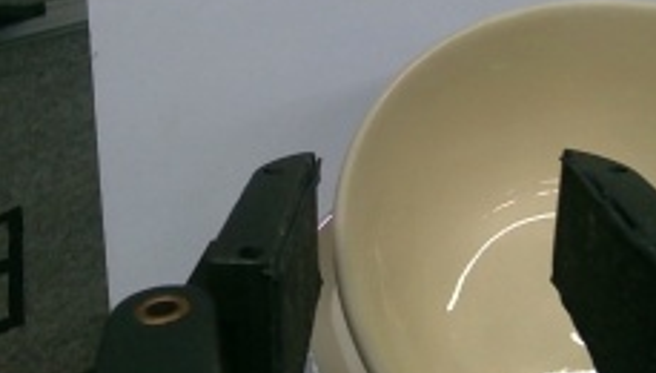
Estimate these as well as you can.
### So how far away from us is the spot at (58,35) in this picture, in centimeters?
116.2 centimeters

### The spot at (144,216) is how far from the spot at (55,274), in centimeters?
77.4 centimeters

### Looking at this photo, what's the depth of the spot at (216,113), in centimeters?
22.7 centimeters

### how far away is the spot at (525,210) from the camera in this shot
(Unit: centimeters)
17.5 centimeters

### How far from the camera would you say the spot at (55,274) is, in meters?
0.903 meters

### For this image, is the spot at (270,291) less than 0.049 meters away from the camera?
No

